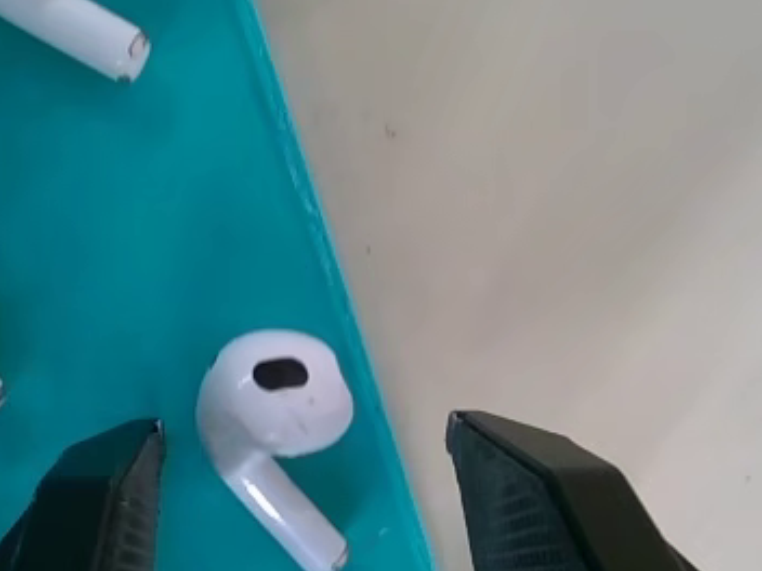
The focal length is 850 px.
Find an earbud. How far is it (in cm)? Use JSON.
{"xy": [276, 403], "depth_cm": 11.0}
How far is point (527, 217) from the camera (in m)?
0.141
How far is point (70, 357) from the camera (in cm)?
11.7
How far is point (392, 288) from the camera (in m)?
0.134
